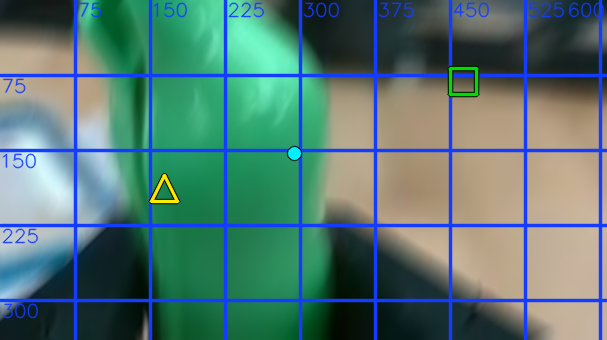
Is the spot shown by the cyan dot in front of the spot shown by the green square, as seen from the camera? Yes
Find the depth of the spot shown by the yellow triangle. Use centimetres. About 8.0 centimetres
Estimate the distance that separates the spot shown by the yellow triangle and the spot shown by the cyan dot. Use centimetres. About 1.6 centimetres
